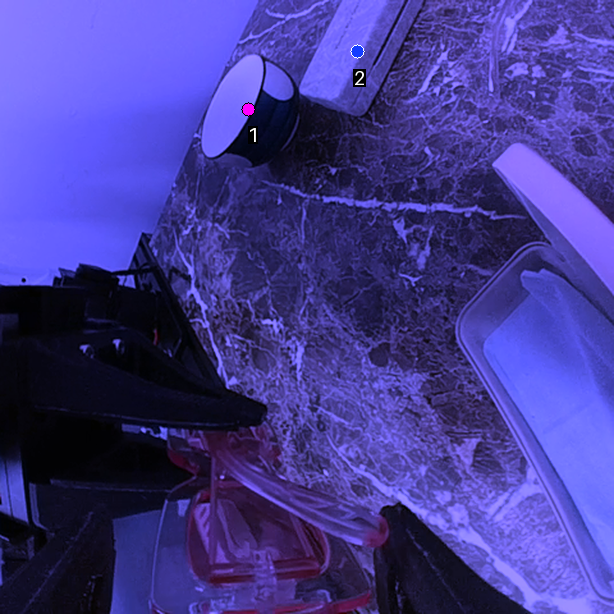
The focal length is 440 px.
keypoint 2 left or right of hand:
right
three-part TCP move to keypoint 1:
right: 0.003 m, up: 0.090 m and forward: 0.328 m
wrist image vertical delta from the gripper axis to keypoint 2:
up: 0.139 m
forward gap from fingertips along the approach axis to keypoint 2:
0.279 m
